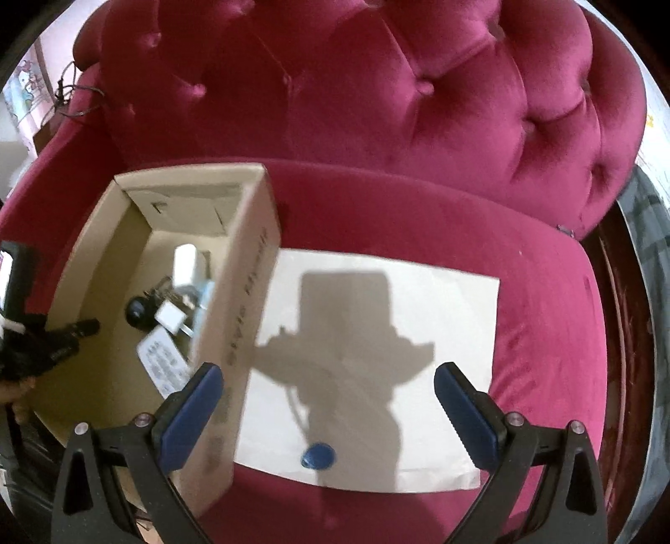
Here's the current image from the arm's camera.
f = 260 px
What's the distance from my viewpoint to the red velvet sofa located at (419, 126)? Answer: 293 mm
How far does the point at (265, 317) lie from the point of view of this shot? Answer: 264 mm
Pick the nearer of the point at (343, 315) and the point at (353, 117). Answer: the point at (343, 315)
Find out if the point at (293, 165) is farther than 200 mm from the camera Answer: yes
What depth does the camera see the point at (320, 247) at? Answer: 296 mm
